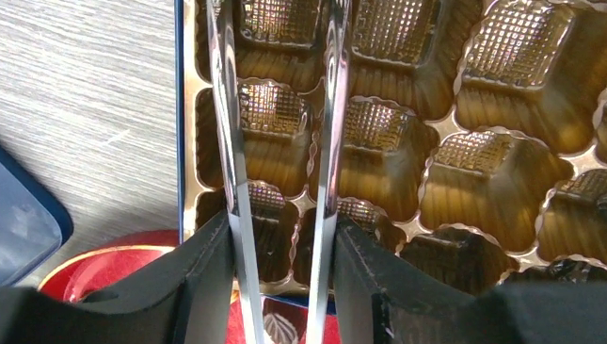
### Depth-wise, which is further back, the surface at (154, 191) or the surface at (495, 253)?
The surface at (154, 191).

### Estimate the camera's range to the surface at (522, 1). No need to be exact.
151 mm.

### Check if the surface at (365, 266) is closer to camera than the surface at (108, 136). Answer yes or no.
Yes.

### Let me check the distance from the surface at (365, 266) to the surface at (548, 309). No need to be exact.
58 mm.

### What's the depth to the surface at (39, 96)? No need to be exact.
223 mm.

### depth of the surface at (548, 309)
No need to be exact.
34 mm.

